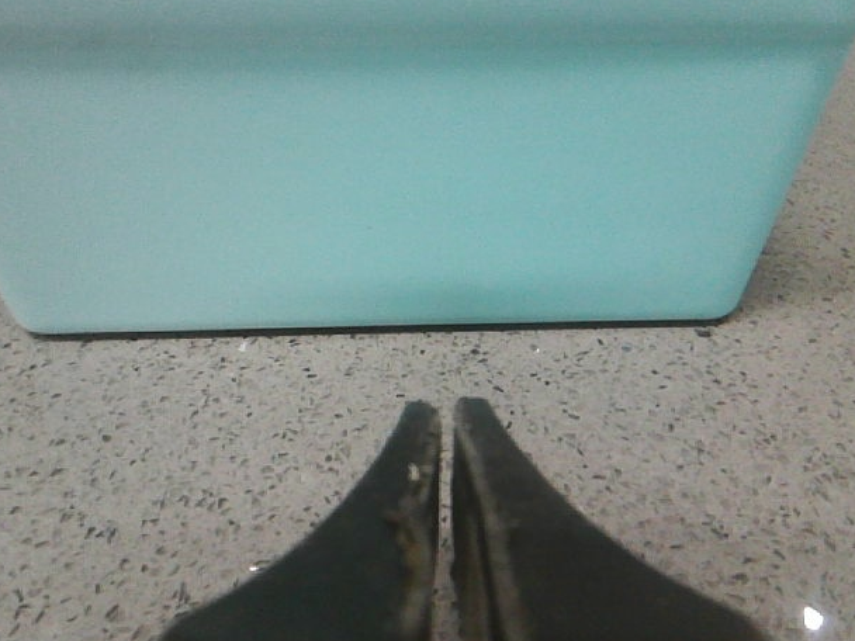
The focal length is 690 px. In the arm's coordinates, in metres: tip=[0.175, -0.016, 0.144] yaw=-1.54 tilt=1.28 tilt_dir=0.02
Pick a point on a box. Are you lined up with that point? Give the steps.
Box: pixel (281, 152)
Spot straight below the gripper: (426, 624)
Offset right in the image: about -0.040 m
Offset up in the image: about 0.085 m
Image right, in the arm's axes = (cos(yaw), sin(yaw)) = (cos(-1.54), sin(-1.54)) = (0.031, -1.000)
Image up, in the arm's axes = (-sin(yaw), cos(yaw)) = (1.000, 0.031)
Move = offset right * image right + offset up * image up = -0.040 * (0.031, -1.000) + 0.085 * (1.000, 0.031) = (0.084, 0.043) m
New position = tip + move = (0.175, -0.016) + (0.084, 0.043) = (0.259, 0.027) m
Distance to move = sqrt(0.084^2 + 0.043^2) = 0.094 m
Lined up (within 0.02 m)? 0.094 >= 0.02, so no
